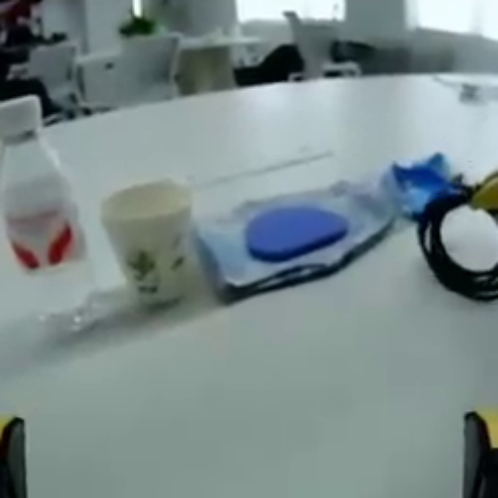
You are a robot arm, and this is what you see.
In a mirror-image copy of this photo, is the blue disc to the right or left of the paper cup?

Left.

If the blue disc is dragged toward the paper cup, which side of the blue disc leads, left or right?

Left.

